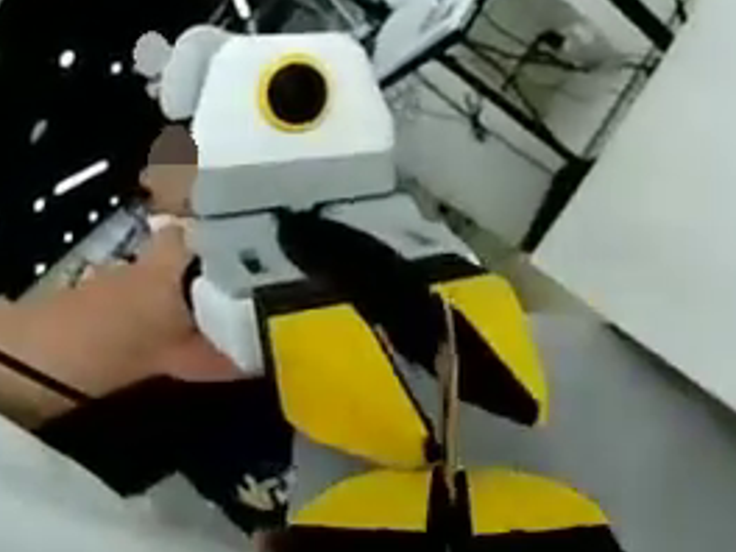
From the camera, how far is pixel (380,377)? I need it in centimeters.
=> 12.6 cm
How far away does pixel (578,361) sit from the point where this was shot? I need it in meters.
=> 0.364 m
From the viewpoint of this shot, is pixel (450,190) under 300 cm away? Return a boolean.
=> True
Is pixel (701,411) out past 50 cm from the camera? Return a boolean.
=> False
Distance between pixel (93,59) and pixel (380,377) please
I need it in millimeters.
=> 5027 mm
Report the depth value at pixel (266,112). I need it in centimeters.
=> 19.4 cm
